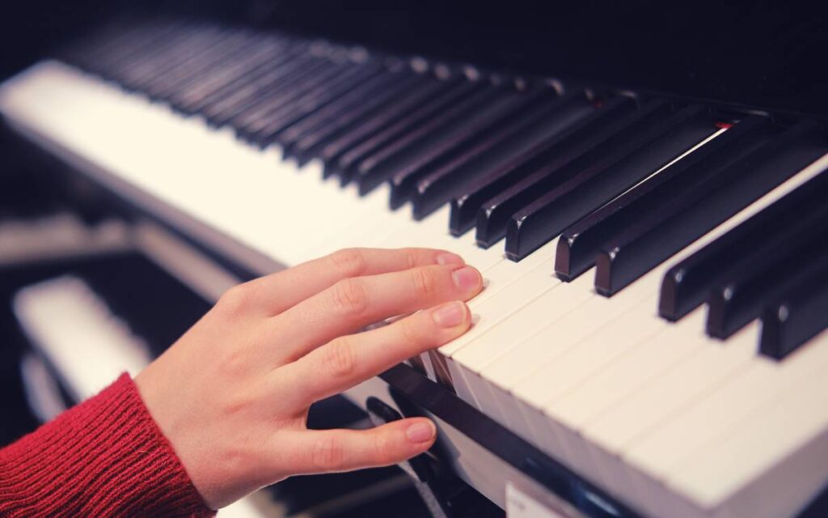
**What's the physical length of the black key at pixel (x=652, y=195), in millimeters? Roughly is fine. Answer in a sentence.**
The longest measurement of the black key at pixel (x=652, y=195) is around 79 mm.

**Which lies at a shorter distance from the camera: the black key at pixel (x=652, y=195) or the white key at pixel (x=664, y=403)? Answer in a sentence.**
Looking at the black key at pixel (x=652, y=195) and the white key at pixel (x=664, y=403), what sits nearer the lens is the white key.

